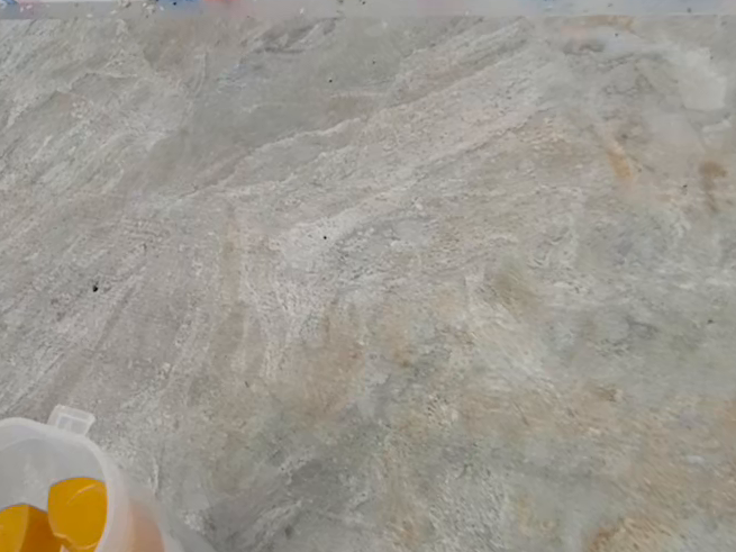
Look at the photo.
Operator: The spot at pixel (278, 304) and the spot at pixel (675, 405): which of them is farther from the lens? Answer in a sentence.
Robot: Comparing the spot at pixel (278, 304) with the spot at pixel (675, 405), the object at greater depth is the spot at pixel (278, 304).
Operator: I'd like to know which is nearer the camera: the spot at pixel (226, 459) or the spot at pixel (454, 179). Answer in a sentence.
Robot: Between the spot at pixel (226, 459) and the spot at pixel (454, 179), the one that comes first in depth is the spot at pixel (226, 459).
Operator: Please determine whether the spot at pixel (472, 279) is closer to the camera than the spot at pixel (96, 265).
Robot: Yes
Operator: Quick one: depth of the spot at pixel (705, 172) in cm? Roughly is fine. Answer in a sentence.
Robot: From the lens, the spot at pixel (705, 172) is about 40 centimetres away.
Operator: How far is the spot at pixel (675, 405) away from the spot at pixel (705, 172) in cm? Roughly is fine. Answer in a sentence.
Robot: The segment joining the spot at pixel (675, 405) and the spot at pixel (705, 172) has a length of 12 centimetres.
